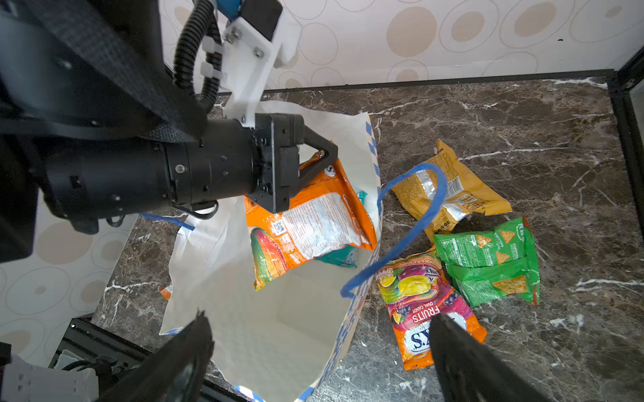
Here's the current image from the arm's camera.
**Is the orange packet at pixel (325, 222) misaligned with the gripper's pointing axis by more than 50 millimetres?**
No.

**Answer right or left: which side of the gripper is the yellow packet at pixel (470, 197) on in the image?**
Right.

**Taking the green packet at pixel (490, 260) as the fixed target, in which direction, right or left, must the orange packet at pixel (325, 222) travel within the frame?**
Right.

**What is the depth of the green packet at pixel (490, 260) relative to the orange packet at pixel (325, 222), as seen from the camera: farther or closer?**
Farther.

**To be at the orange packet at pixel (325, 222), must the yellow packet at pixel (470, 197) go farther from the camera or closer to it?**
Closer.

